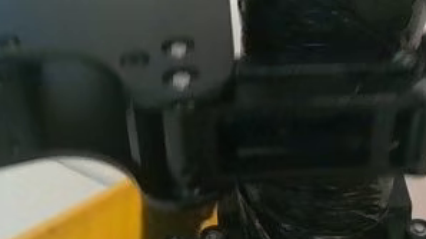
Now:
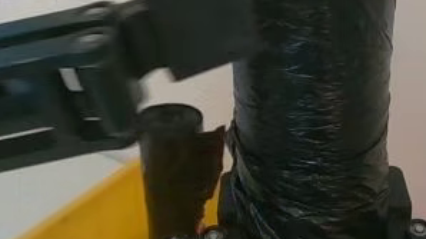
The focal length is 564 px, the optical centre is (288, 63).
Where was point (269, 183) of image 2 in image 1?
moved
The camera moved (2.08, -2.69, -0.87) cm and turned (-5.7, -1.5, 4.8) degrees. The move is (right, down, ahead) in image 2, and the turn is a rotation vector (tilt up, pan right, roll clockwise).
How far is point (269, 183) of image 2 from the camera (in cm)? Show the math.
Same point in image 1: it moved, so can't triangulate
Depth ≈ 14.7 cm
